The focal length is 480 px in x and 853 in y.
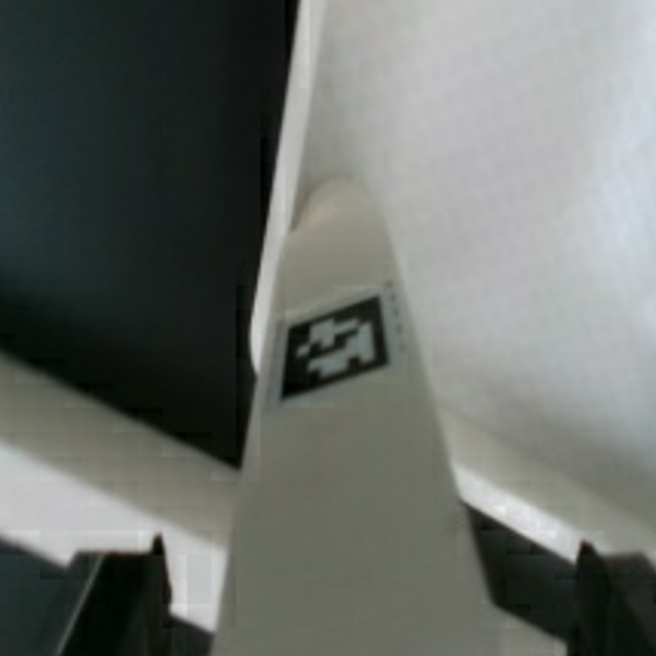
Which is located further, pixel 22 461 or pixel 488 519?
pixel 488 519

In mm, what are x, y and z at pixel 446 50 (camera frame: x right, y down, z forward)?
(39, -52, 161)

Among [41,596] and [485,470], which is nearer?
[485,470]

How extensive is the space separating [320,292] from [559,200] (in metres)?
0.10

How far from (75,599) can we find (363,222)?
3.51 inches

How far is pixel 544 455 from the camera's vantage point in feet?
0.63

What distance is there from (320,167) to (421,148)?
35 millimetres

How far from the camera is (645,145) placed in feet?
0.55

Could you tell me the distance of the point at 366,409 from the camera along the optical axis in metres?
0.08

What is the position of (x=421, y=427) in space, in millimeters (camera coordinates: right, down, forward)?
(14, 8, 71)

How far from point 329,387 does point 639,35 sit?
0.468 feet

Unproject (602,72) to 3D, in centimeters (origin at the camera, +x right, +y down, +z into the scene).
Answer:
(9.3, -4.9, 16.3)

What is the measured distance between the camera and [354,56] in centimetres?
16.1

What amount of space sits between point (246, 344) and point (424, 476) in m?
0.13

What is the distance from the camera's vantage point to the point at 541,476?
182 millimetres

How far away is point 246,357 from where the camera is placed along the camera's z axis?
0.601 feet

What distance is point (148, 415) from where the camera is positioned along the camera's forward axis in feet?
0.61

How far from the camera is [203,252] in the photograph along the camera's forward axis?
0.17m

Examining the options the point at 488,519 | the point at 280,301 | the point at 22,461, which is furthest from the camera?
the point at 488,519

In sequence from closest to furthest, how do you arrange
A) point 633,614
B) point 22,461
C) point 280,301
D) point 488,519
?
point 633,614 < point 280,301 < point 22,461 < point 488,519

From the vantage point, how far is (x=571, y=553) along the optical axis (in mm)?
166

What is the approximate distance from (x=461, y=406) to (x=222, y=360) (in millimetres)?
92

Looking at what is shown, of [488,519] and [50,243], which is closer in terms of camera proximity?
[50,243]
